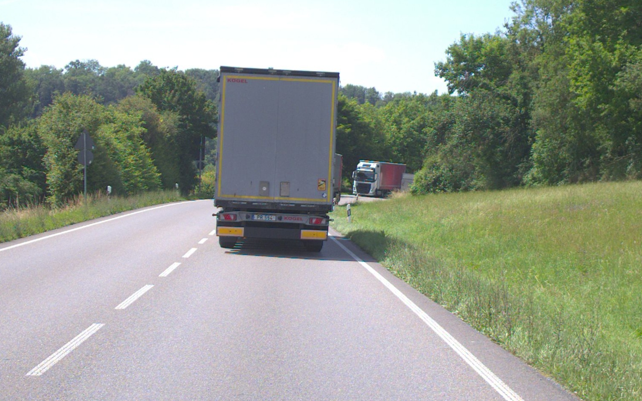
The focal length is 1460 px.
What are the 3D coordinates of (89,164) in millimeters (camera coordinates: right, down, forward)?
(-10398, -1603, 65575)

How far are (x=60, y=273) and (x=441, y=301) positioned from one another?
606 cm

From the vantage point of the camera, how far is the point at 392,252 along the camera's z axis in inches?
1213

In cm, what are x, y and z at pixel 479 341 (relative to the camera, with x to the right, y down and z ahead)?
(154, 137, 1423)

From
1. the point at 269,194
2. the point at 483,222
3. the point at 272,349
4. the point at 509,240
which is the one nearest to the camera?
the point at 272,349

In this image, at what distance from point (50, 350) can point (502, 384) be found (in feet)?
13.1

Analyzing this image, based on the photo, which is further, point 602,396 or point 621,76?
point 621,76

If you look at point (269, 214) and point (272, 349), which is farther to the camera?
point (269, 214)

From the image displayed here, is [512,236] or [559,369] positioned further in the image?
[512,236]

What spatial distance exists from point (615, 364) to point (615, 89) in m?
65.2

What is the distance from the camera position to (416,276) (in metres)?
24.2

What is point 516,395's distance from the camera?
10552 millimetres

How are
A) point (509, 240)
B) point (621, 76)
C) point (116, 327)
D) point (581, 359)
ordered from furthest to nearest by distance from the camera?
point (621, 76), point (509, 240), point (116, 327), point (581, 359)

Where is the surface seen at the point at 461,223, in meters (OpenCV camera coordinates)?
(4.34, 0.69, 45.16)

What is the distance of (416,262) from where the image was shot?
26399 mm

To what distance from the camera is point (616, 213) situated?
3488 centimetres

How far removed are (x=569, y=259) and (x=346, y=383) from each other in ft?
48.5

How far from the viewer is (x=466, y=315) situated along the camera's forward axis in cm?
1699

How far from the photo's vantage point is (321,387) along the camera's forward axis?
10654 millimetres

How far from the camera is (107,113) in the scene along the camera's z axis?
69.2 m

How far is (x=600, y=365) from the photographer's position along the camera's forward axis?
11.4 metres

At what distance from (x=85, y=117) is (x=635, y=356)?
186 ft

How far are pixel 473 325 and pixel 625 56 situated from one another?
60.1 meters
